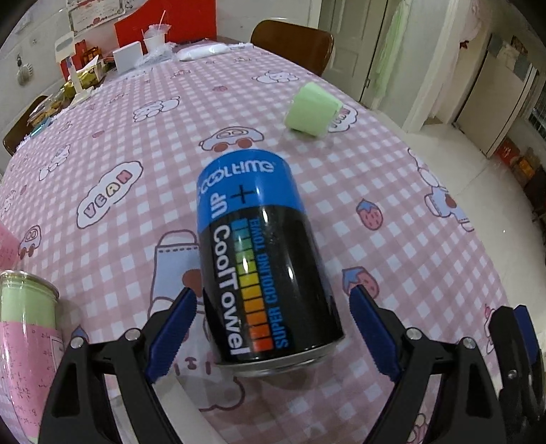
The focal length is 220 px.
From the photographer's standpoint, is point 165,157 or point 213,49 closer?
point 165,157

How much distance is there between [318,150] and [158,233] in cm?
17.8

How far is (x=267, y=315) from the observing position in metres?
0.076

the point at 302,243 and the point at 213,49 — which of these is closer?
the point at 302,243

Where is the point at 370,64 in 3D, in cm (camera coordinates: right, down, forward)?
(87.2, -142.1, 145.3)

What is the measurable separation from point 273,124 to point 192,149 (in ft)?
0.326

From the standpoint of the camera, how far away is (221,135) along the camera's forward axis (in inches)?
9.11

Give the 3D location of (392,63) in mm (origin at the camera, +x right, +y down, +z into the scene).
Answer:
(1032, -1385, 1319)

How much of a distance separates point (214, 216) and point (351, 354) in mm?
122

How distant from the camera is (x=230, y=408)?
0.097 metres

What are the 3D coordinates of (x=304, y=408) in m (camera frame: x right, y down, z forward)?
(0.020, 0.116, 0.099)

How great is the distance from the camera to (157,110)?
0.889 feet

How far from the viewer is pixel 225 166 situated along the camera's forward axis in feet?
0.376

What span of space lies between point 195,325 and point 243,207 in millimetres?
87

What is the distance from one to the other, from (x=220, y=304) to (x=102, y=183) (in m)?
0.216

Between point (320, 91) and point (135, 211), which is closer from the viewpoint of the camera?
point (135, 211)

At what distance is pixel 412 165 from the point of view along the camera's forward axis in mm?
227

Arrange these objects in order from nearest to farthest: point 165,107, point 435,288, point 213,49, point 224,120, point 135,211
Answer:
point 435,288, point 135,211, point 224,120, point 165,107, point 213,49

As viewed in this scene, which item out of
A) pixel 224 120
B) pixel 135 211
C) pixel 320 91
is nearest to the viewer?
pixel 135 211

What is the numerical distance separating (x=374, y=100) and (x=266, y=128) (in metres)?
2.039

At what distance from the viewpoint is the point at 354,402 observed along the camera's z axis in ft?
0.329

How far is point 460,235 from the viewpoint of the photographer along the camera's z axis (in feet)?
0.580

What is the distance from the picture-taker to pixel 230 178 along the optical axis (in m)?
0.109
